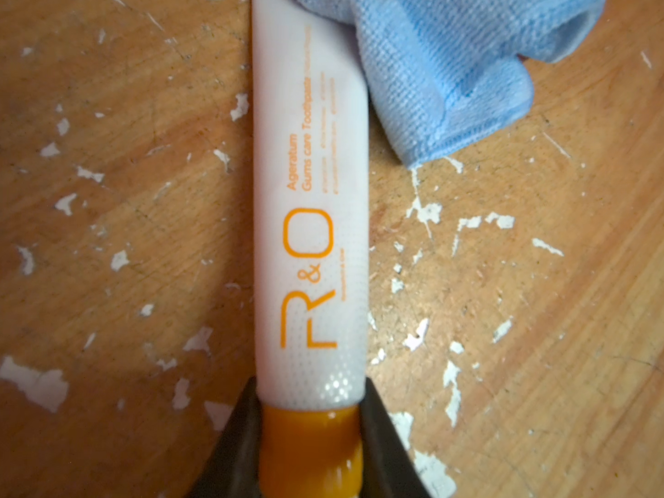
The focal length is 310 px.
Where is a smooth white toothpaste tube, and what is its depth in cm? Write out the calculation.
Pixel: (310, 192)
Opposite edges: (254, 230), (368, 231)
Size in the image = √((368 − 254)² + (231 − 230)²) = 114 px
Actual size ≈ 3.3 cm
Depth = focal length × actual size / size in the image = 310 × 3.3 / 114 = 9.0 cm
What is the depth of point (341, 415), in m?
0.076
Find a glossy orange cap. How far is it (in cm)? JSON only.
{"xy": [310, 449], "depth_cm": 7.3}
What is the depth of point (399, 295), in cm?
11.2
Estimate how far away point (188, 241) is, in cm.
9.7
